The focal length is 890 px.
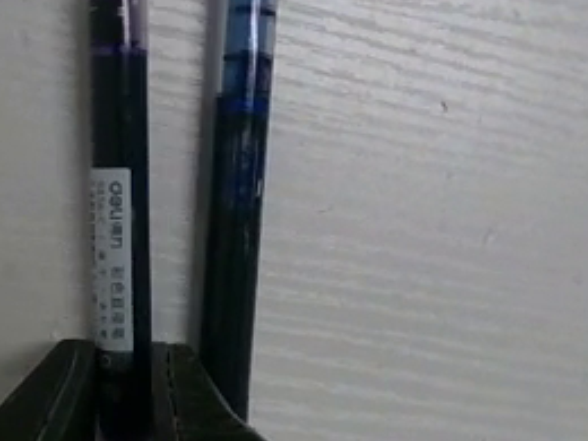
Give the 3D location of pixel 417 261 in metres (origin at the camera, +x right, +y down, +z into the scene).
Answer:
(0.022, 0.007, 0.164)

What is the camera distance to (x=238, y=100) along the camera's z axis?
0.148m

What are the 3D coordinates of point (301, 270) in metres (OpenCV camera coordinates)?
(0.001, 0.009, 0.158)

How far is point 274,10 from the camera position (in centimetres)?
15.2

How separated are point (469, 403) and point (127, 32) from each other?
9.1cm

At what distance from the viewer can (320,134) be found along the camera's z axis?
0.158m

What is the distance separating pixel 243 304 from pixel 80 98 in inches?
1.73

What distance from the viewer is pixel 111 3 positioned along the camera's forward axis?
5.53 inches

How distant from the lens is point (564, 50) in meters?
0.172

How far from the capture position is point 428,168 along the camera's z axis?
0.164 metres

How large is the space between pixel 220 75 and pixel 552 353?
0.081 m

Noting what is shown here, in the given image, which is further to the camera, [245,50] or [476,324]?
[476,324]

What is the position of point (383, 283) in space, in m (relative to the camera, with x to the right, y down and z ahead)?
(0.015, 0.011, 0.163)

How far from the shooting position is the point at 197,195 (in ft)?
0.498

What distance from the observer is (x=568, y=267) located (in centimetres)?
17.3

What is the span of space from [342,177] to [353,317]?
2.5 centimetres

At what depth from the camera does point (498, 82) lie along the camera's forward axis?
0.168m

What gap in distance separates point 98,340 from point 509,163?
8.1cm

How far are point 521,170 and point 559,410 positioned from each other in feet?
0.150
